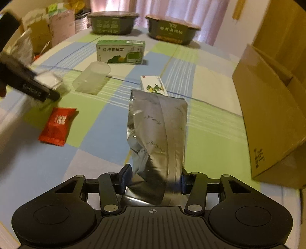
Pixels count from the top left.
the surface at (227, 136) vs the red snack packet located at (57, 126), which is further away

The surface at (227, 136)

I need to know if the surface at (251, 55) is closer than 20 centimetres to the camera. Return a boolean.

False

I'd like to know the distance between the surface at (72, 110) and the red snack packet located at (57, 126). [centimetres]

3.9 centimetres

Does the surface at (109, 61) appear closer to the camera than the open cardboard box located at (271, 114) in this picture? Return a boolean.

False

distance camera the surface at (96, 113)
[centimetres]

22.1 centimetres

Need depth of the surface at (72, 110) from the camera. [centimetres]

20.3 centimetres

